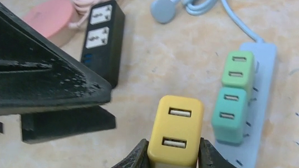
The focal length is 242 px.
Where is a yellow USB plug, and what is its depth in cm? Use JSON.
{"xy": [176, 131], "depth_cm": 12.5}
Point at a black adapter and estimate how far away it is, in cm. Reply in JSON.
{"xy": [101, 37], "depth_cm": 36.1}
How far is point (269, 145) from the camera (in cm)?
25.9
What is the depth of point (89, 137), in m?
0.321
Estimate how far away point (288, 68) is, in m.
0.296
